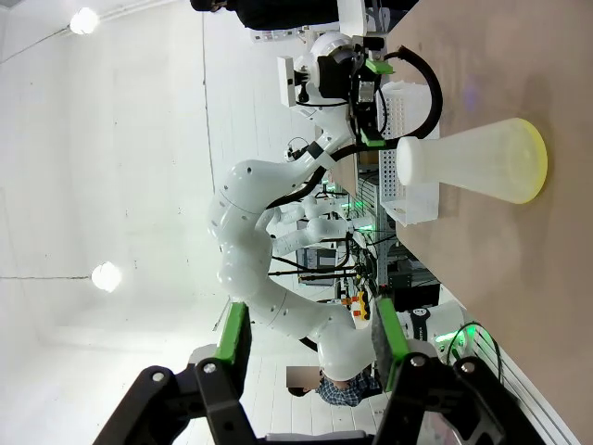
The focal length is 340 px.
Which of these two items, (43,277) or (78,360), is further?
(43,277)

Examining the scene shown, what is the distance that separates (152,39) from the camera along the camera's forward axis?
153.42 inches

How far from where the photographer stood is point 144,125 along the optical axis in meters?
4.188

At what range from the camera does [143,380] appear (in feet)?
0.293

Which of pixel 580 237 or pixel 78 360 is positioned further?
pixel 78 360

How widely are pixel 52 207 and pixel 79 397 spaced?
2.821m

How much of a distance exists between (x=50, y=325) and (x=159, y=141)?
3474 mm

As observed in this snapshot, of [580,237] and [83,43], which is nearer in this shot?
[580,237]

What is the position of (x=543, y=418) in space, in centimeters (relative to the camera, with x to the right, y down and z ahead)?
(45.6, 35.4, 42.9)

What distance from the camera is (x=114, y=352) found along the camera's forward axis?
12.412 feet

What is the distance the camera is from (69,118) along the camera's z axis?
3967 mm

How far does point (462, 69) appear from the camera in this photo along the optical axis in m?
0.468

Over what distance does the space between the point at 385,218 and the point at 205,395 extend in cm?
181.1

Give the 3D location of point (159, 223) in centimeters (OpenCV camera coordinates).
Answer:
(-198.5, -5.1, 457.8)

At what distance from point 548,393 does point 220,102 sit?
179.29 inches

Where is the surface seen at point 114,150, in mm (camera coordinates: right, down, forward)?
(-2606, -1090, 4222)

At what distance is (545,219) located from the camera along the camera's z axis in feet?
1.052

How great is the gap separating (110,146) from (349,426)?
179.99 inches

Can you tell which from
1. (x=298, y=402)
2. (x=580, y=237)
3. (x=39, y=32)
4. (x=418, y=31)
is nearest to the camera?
(x=580, y=237)

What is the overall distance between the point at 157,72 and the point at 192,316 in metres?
3.472

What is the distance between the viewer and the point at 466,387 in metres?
0.085

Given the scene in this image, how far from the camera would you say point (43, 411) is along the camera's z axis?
268.3 cm

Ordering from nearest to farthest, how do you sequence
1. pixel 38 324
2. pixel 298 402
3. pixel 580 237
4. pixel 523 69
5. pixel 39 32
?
pixel 580 237 < pixel 523 69 < pixel 298 402 < pixel 39 32 < pixel 38 324
